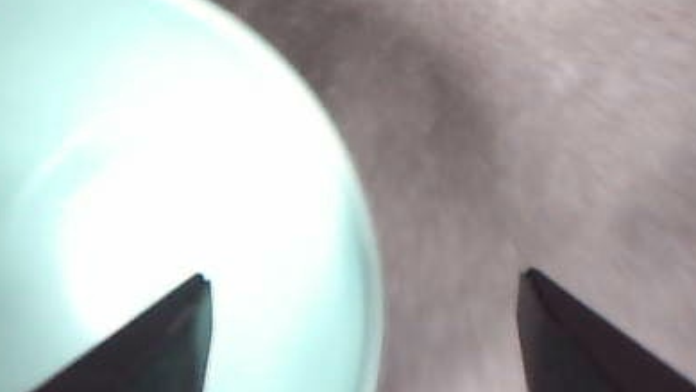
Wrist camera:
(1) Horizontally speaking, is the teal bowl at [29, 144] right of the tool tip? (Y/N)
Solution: N
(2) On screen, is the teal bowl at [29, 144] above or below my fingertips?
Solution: above
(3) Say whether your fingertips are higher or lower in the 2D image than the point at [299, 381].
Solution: higher
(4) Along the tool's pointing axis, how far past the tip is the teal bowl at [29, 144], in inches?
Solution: 2.2 inches
